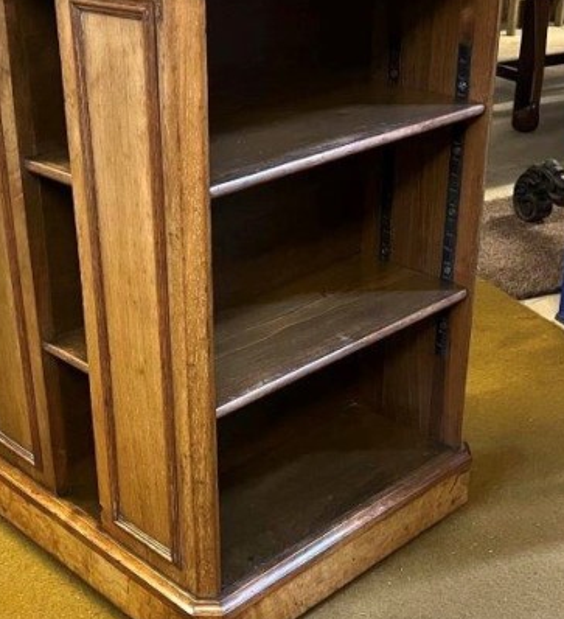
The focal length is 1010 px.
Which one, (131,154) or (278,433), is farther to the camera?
(278,433)

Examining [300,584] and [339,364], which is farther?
[339,364]

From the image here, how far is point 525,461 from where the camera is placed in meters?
2.10

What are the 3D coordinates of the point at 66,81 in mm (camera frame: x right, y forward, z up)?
(-280, 1317, 294)

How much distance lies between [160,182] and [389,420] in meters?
0.94

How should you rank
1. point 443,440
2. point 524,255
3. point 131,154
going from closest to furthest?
point 131,154
point 443,440
point 524,255

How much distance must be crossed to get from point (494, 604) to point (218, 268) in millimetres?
741

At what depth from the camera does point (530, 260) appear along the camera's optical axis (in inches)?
118

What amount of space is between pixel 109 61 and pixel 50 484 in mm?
791

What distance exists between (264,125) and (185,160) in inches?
14.5

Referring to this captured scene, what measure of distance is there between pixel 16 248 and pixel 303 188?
0.56 meters

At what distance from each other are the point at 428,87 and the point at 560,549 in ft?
2.80

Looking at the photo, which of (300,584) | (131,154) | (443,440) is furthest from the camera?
(443,440)

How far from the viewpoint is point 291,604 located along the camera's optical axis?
5.34 ft

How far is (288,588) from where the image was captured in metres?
1.61

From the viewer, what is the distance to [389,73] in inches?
70.4

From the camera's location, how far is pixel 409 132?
1.55m

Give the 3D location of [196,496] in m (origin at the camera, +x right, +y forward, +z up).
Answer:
(-0.12, 1.44, -0.27)

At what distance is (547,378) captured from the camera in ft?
7.89

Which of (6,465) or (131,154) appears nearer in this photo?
(131,154)

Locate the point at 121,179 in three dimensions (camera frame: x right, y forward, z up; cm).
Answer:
(-21, 130, 17)

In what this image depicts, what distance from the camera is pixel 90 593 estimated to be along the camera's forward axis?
1707mm

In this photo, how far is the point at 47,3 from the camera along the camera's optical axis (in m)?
1.43
